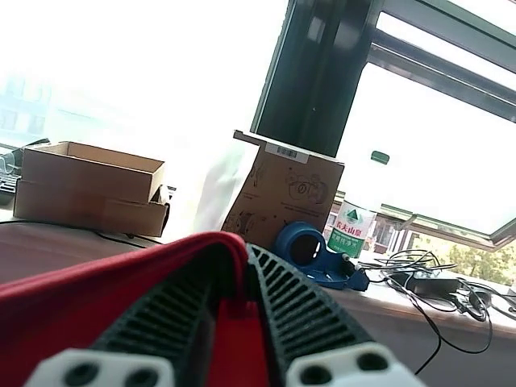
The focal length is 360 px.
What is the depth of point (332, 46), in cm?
102.3
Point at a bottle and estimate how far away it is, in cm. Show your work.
Pixel: (368, 176)
Endpoints: (344, 199), (379, 207)
Size in pixels = √((379 − 344)² + (207 − 199)²) = 36 px
True size ≈ 8.8 cm
Distance from the camera = focal length × true size / size in pixels = 360 × 8.8 / 36 = 88.0 cm
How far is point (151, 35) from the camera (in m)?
1.054
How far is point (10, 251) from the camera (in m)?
0.595
